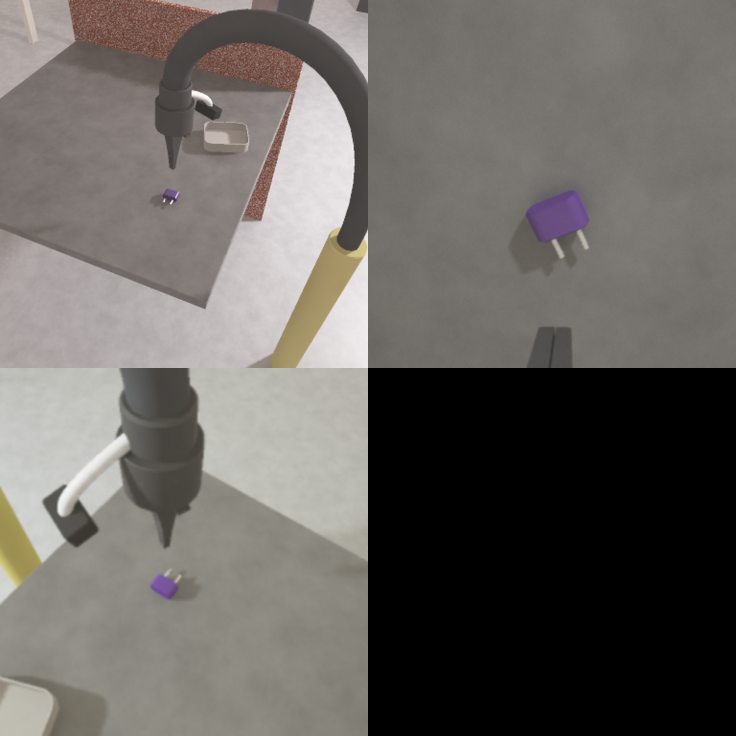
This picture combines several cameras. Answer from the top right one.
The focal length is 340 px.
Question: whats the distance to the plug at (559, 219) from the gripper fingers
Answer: ~9.7 centimetres

